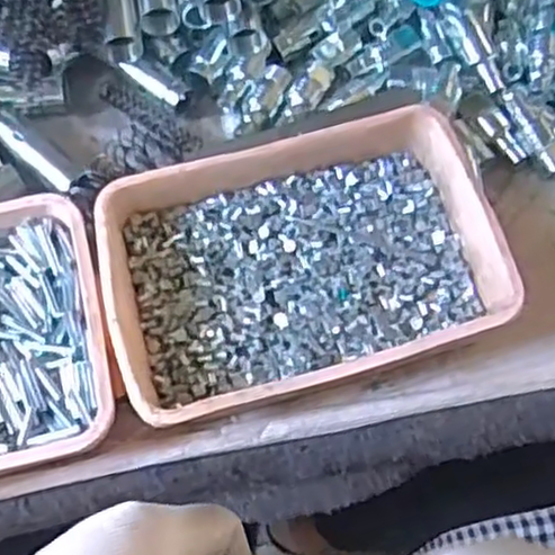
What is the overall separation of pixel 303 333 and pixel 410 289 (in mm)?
65

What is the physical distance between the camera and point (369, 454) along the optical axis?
0.415m

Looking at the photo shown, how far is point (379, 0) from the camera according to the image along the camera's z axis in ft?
1.637

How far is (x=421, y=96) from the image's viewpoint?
0.468 meters

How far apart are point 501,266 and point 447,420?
0.085 meters

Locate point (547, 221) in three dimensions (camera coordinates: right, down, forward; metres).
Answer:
(0.160, -0.033, 0.464)

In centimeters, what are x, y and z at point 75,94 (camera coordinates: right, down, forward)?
(-12.8, -11.7, 50.5)

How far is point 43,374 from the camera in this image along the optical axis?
0.411 metres

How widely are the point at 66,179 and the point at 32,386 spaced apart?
0.398 ft

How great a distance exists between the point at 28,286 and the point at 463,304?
0.767 ft

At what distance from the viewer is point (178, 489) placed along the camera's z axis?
0.411m

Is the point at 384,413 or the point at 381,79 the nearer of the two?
the point at 384,413

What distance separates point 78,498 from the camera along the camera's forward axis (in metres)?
0.403

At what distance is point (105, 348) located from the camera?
15.42 inches

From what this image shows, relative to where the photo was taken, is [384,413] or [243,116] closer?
[384,413]

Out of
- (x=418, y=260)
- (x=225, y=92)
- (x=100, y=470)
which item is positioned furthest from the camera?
(x=225, y=92)

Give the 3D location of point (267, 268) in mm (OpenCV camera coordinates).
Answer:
(-5, -5, 443)

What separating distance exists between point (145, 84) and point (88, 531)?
0.293 m

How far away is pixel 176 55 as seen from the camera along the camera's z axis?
498 mm

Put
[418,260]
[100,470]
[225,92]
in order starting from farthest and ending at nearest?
[225,92] > [418,260] > [100,470]

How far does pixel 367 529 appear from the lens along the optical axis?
799mm

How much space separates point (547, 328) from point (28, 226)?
0.290 metres
